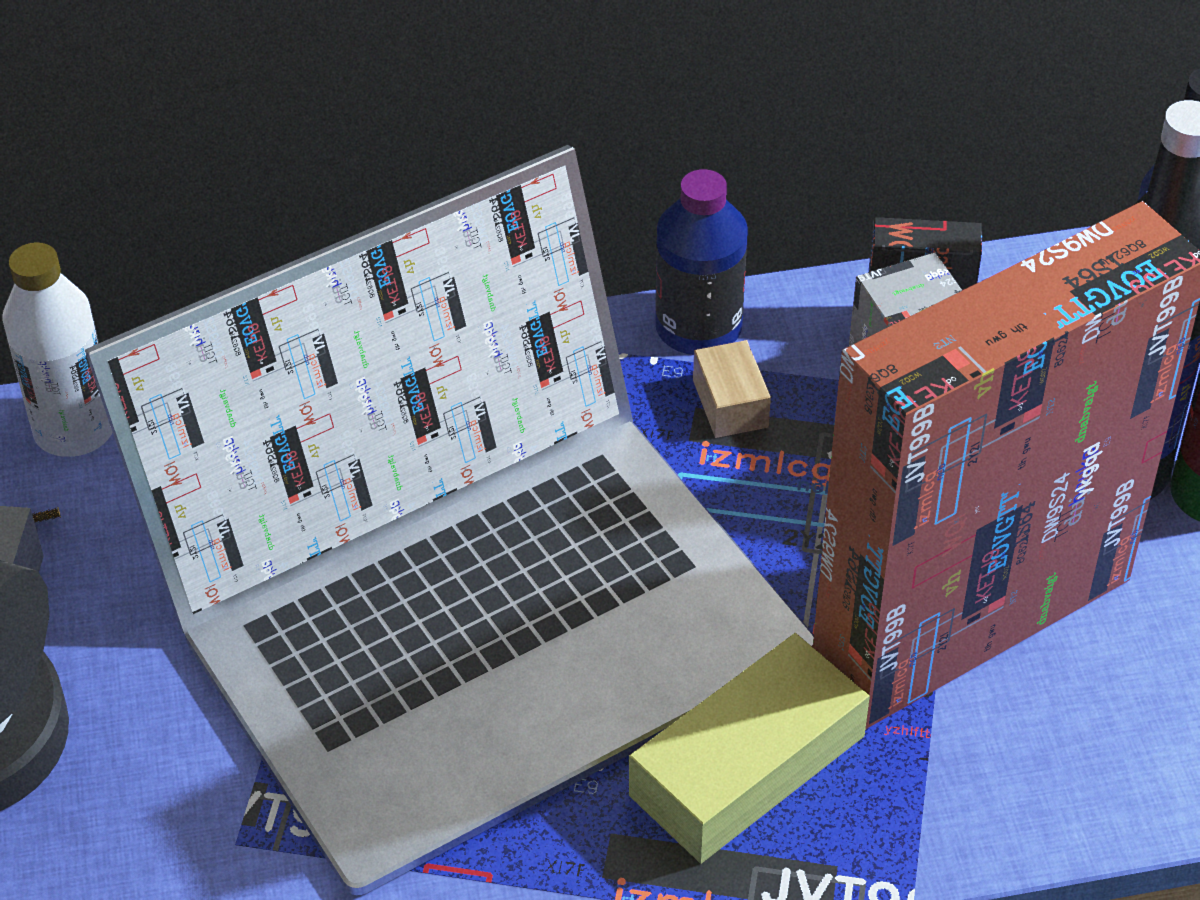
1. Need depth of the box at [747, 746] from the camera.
1.47 metres
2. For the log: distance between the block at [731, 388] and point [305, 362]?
0.30 metres
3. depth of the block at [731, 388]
1.67 metres
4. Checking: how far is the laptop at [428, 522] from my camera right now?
1.62 metres
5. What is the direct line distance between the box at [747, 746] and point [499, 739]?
0.15 metres
